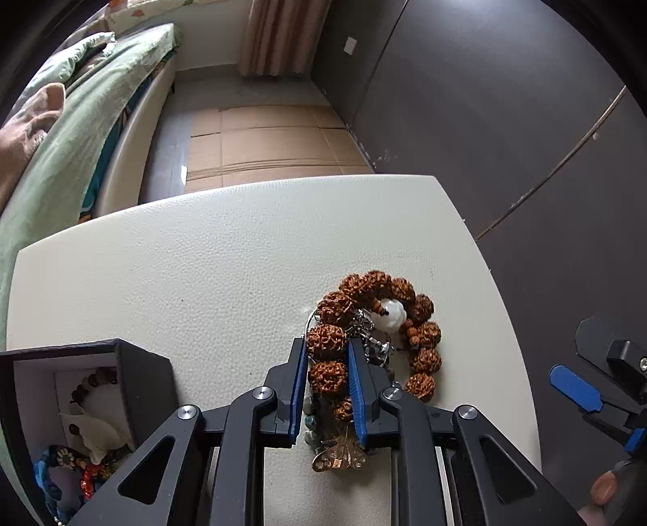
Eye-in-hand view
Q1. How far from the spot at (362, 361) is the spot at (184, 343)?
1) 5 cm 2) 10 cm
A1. 2

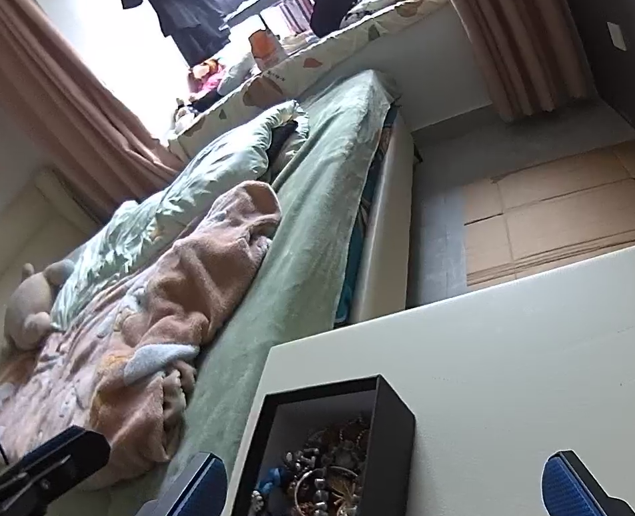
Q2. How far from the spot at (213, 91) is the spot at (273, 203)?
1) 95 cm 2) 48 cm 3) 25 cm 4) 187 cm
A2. 4

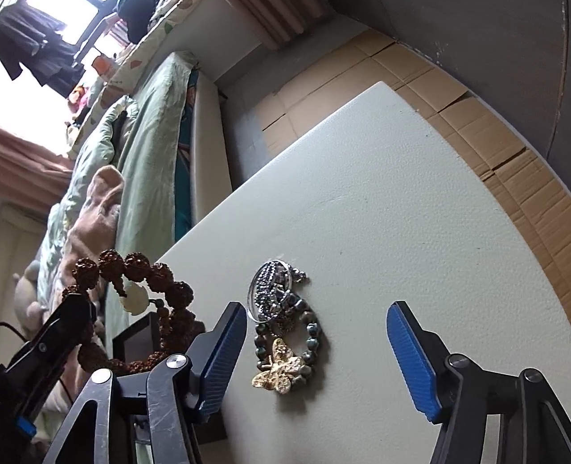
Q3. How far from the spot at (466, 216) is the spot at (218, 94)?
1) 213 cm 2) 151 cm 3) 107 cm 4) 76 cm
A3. 2

